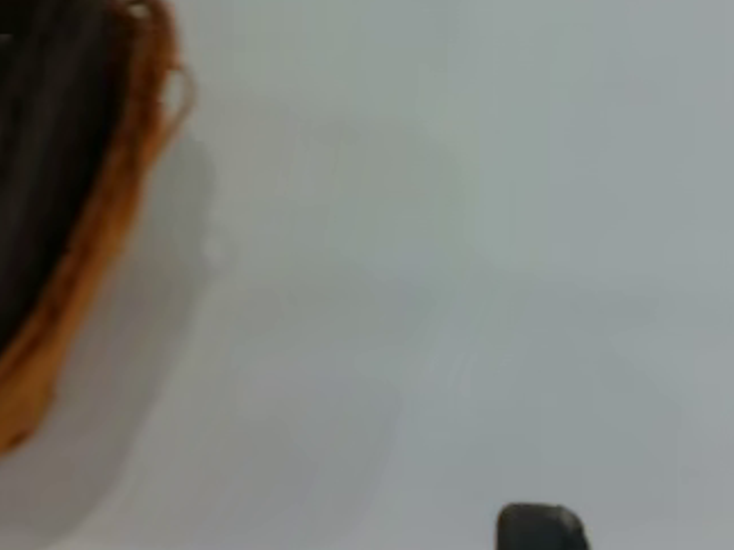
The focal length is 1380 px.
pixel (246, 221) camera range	58.4 centimetres
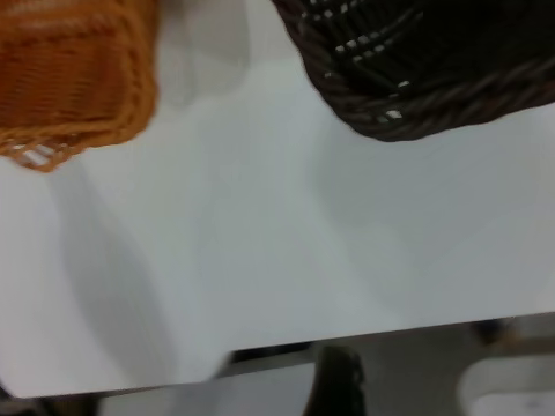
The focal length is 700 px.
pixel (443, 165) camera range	38.4 centimetres
